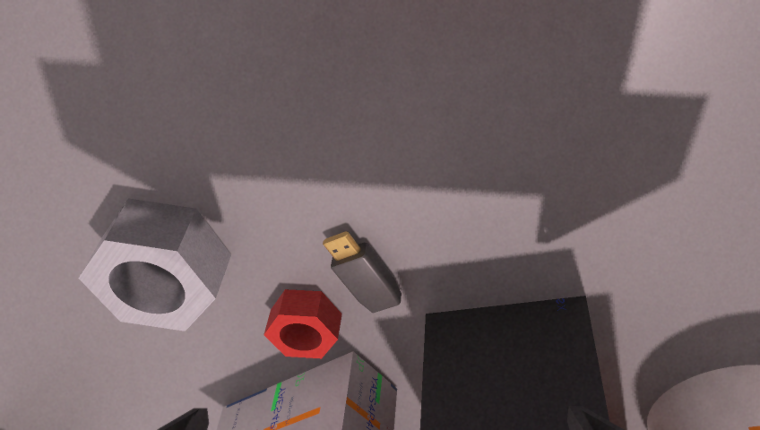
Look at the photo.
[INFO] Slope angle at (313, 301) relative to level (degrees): 90
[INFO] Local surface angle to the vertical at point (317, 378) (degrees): 0
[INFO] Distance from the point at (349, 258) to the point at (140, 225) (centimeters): 5.5
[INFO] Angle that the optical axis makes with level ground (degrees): 49
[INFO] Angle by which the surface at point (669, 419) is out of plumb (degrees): 3
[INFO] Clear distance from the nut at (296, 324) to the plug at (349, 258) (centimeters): 1.1
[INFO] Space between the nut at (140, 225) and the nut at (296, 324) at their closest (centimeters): 1.9
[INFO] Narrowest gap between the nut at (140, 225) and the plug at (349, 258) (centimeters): 2.9
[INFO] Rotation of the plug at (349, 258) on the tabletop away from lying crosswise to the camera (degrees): 60
